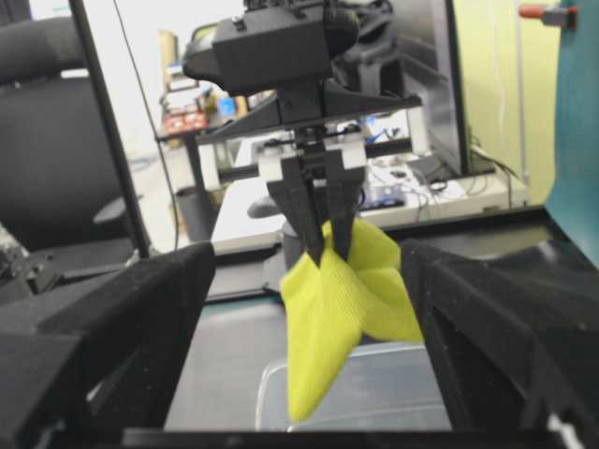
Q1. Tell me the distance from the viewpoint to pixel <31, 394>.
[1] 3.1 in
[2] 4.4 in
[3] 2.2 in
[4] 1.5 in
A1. [1] 3.1 in

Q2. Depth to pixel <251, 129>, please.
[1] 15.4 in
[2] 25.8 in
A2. [1] 15.4 in

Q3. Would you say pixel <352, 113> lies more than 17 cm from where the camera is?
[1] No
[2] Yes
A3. [2] Yes

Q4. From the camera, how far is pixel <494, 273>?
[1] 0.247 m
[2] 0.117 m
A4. [2] 0.117 m

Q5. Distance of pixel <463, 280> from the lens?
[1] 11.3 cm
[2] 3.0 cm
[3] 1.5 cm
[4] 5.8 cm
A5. [1] 11.3 cm

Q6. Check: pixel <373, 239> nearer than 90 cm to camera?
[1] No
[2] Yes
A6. [2] Yes

